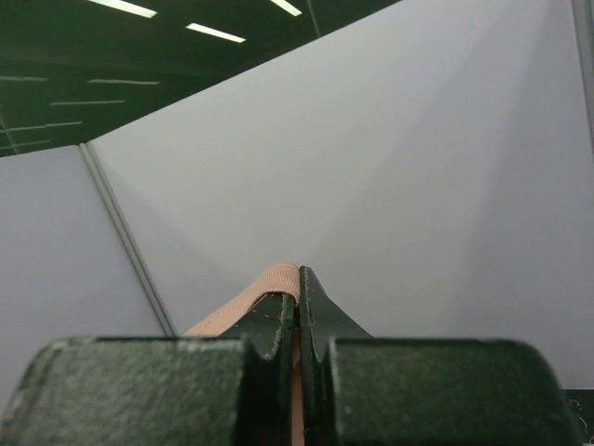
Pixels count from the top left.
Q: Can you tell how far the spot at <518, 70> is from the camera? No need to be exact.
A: 26 in
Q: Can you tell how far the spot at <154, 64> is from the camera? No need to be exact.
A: 151 in
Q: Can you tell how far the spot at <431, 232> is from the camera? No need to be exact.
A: 32 in
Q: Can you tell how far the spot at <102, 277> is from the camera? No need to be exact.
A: 40 in
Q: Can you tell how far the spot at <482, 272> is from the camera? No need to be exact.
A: 32 in
